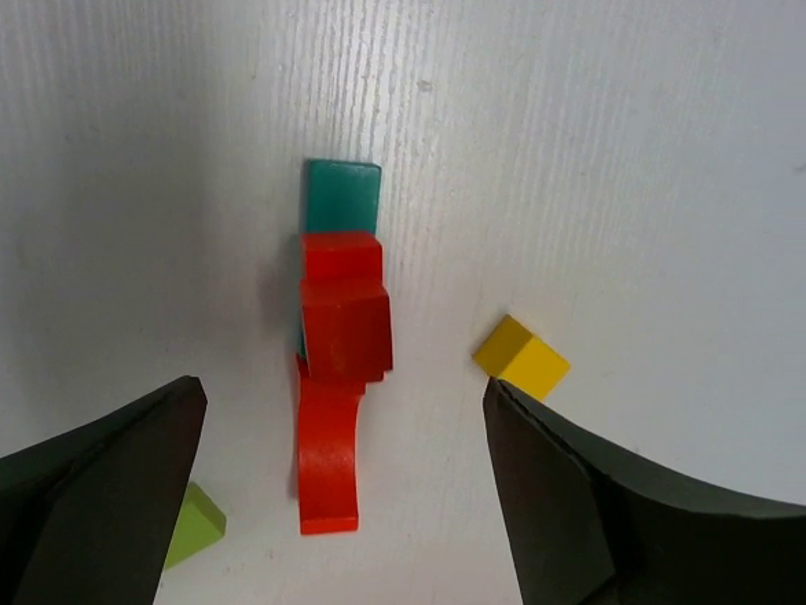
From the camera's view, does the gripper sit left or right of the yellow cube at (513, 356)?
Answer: left
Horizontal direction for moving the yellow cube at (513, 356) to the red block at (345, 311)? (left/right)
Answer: left
